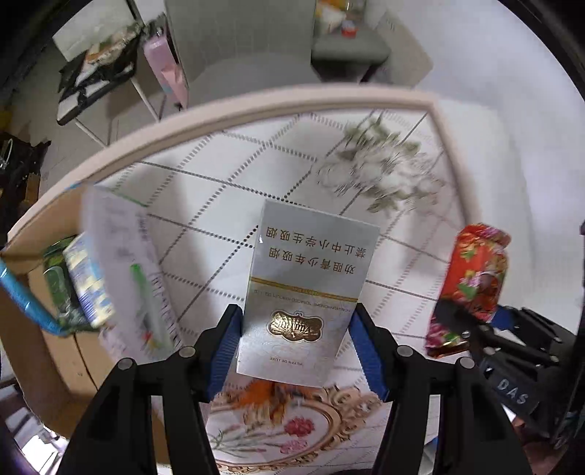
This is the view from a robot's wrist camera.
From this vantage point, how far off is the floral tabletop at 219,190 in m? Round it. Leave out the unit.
0.20
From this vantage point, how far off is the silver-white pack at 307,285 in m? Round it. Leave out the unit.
0.10
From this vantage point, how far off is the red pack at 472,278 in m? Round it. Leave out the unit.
0.12
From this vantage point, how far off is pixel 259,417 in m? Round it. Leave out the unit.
0.21
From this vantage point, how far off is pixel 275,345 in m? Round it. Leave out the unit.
0.10
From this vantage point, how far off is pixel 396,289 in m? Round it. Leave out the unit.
0.23
